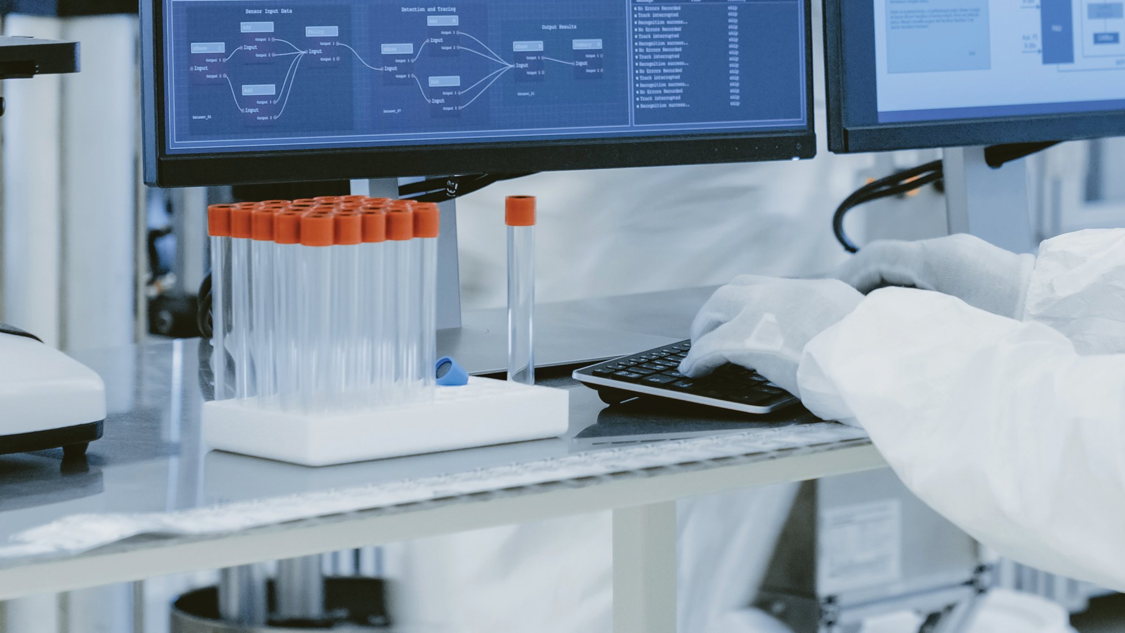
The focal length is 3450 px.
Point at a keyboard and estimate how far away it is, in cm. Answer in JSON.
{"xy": [687, 387], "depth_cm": 251.2}
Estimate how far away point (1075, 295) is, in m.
2.665
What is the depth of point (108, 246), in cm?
380.9
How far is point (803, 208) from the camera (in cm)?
328.1
